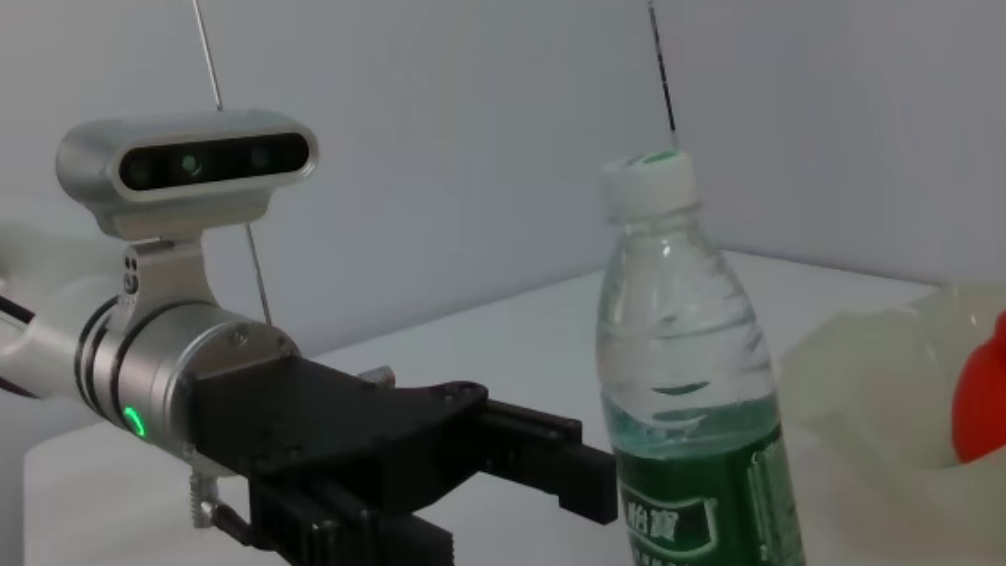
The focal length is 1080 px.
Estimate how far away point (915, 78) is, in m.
0.742
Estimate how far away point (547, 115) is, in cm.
98.3
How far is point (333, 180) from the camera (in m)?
0.922
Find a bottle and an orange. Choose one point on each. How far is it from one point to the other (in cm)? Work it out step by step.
Bottle: at (696, 414), depth ~ 36.1 cm
Orange: at (996, 383), depth ~ 45.4 cm
Gap across the image ~ 14.3 cm
Depth gap = 45.4 - 36.1 = 9.3 cm
Total distance = sqrt(gap across the image**2 + depth gap**2) = sqrt(14.3**2 + 9.3**2) = 17.1 cm
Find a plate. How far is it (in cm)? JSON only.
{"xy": [884, 414], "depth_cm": 50.7}
